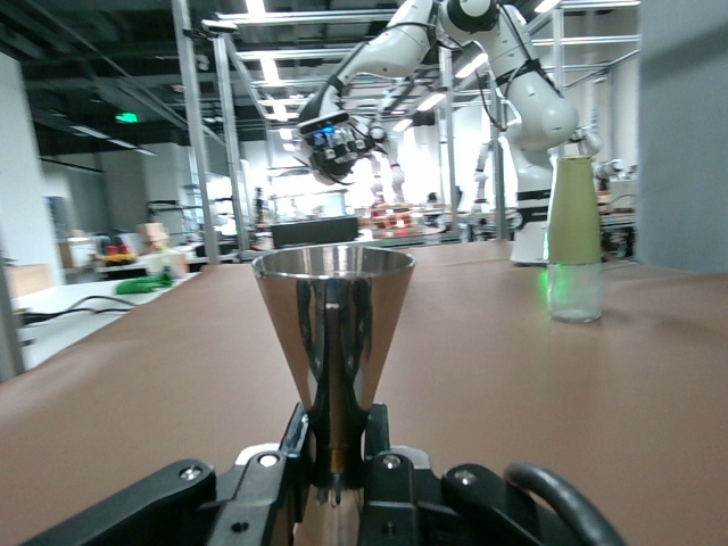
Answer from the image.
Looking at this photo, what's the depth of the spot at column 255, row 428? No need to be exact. About 16 inches
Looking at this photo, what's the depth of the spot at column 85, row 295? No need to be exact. About 53 inches
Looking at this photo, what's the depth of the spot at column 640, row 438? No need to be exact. About 13 inches
